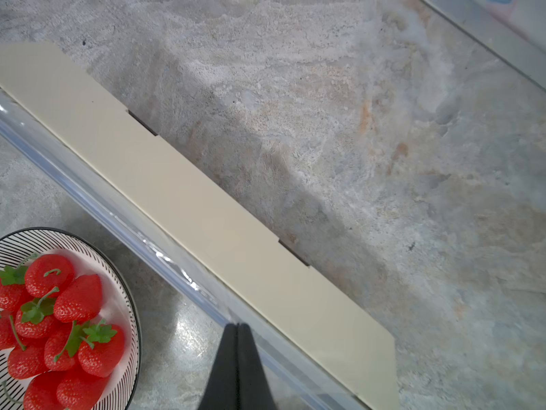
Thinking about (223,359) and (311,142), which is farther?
(311,142)

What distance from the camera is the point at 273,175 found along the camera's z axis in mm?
230

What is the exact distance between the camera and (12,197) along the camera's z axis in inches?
8.94

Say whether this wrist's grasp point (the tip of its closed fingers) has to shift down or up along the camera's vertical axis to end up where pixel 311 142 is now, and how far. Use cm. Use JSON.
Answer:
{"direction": "up", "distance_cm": 10.8}

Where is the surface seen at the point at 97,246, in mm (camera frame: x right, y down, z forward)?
(-193, 42, 227)

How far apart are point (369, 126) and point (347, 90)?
0.039 metres

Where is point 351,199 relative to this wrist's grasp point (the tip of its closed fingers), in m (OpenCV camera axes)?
(0.085, -0.056, 0.137)

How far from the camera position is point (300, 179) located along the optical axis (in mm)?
230

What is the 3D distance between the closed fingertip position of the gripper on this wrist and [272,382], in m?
0.178

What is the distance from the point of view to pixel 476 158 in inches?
9.15

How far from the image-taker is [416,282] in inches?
9.13

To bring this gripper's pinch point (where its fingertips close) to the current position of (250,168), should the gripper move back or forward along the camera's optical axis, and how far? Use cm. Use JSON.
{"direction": "forward", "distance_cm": 13.5}

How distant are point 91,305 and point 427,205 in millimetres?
327

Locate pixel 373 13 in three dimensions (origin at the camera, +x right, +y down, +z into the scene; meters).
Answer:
(0.092, -0.167, 0.230)

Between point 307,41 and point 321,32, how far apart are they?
0.61 inches

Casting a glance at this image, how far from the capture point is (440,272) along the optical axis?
0.232m

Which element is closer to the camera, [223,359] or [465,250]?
[223,359]

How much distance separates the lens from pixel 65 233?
0.187 meters

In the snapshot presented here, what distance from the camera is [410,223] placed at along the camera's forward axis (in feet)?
0.761

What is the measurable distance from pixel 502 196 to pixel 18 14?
1.744 ft

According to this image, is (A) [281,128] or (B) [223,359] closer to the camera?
(B) [223,359]

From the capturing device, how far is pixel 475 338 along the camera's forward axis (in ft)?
0.764

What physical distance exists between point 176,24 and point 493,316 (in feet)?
1.308

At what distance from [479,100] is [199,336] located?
0.335m

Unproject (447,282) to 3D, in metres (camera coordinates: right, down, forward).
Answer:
(0.156, 0.066, 0.232)
